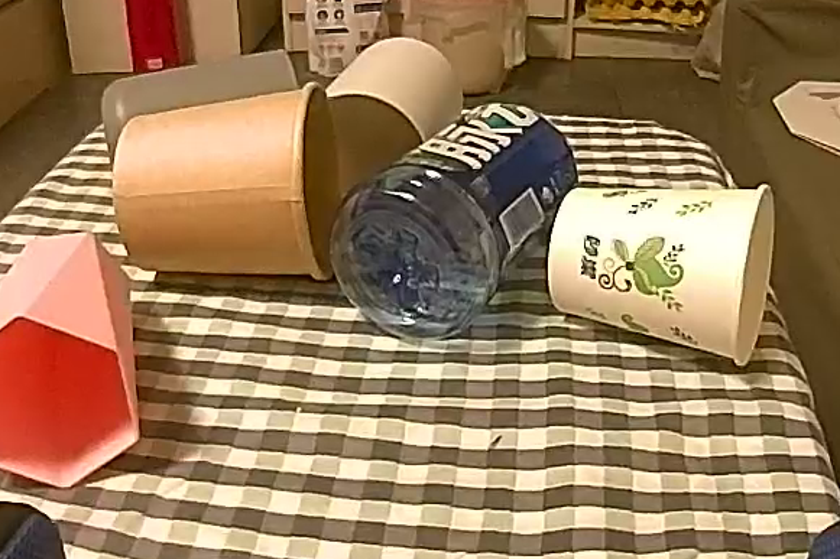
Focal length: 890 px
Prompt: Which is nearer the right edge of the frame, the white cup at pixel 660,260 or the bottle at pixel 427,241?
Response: the white cup

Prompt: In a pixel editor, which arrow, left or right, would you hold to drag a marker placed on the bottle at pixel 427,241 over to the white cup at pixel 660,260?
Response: right

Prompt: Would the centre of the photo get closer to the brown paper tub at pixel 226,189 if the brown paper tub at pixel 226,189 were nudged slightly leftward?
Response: no

